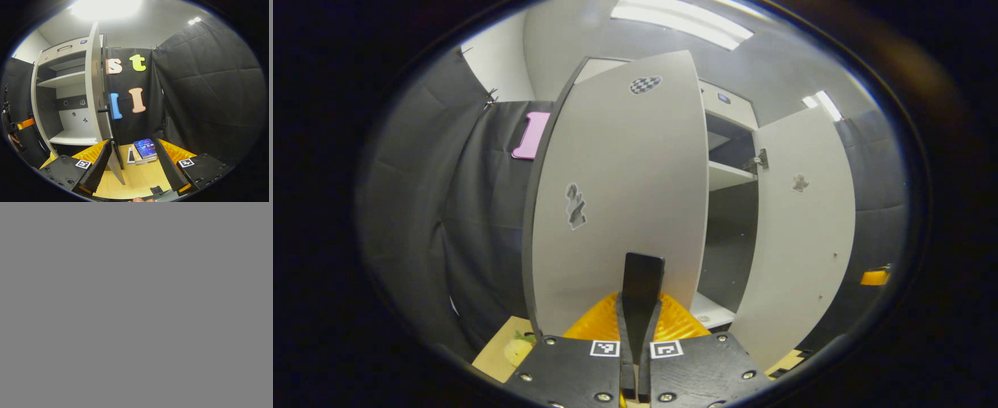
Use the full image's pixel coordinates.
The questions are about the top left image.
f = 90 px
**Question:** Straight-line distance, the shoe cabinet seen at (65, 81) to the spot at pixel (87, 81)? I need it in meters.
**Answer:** My estimate is 0.449 meters.

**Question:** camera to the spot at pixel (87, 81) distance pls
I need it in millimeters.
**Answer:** Approximately 170 millimeters.

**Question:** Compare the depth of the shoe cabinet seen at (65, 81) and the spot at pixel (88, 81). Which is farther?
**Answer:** The shoe cabinet seen at (65, 81) is deeper.

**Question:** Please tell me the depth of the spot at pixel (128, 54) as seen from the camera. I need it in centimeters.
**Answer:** Maybe 102.7 centimeters.

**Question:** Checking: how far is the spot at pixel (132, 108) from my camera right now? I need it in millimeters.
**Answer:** 1023 millimeters.

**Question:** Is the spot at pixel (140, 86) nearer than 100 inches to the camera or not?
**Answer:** Yes.

